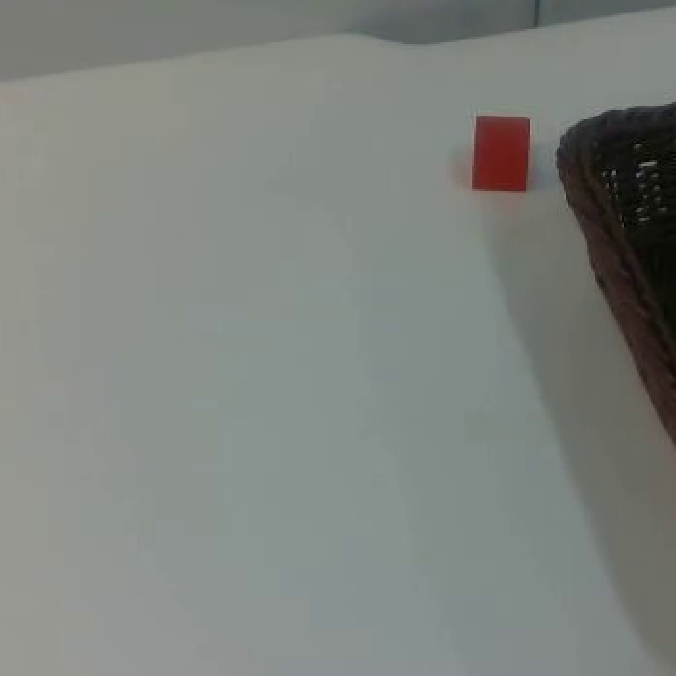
* **the small red block width:** 3 cm.
* **the small red block distance from lens:** 63 cm.
